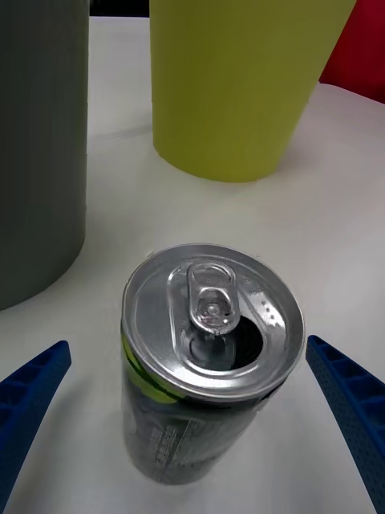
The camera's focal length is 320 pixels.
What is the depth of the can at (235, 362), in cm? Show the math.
Actual size ≈ 4.7 cm
Edge pixels: (123, 364), (296, 362)
Apparent size = √((296 − 123)² + (364 − 362)²) = 173 px
Depth = focal length × actual size / apparent size = 320 × 4.7 / 173 = 8.7 cm
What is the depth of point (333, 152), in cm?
43.3
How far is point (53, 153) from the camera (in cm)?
15.8
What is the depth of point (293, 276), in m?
0.250
